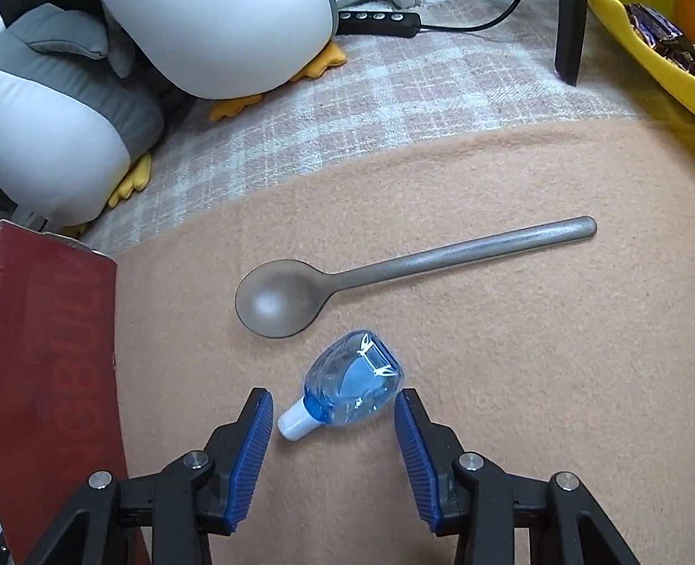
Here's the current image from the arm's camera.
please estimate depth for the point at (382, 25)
around 176 mm
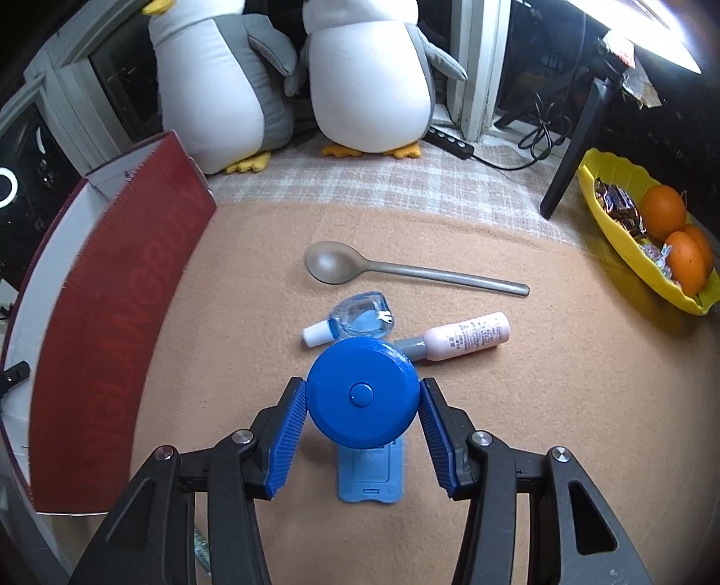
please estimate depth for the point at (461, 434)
around 80 mm
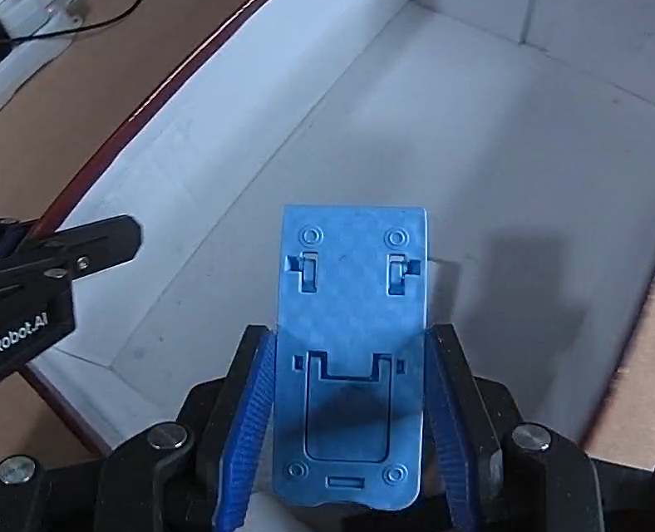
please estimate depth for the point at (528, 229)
around 246 mm
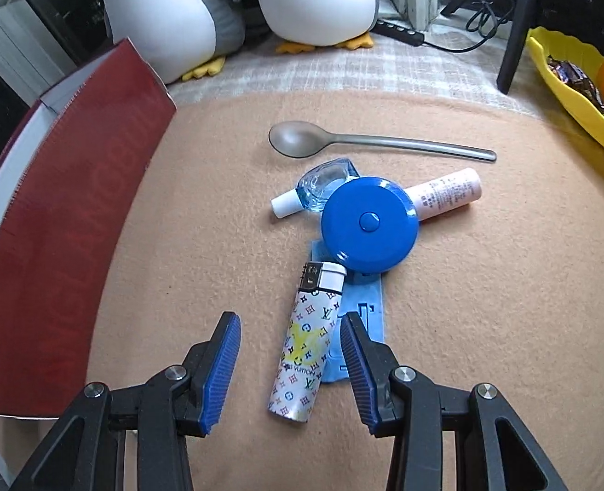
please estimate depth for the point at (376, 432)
around 64 mm
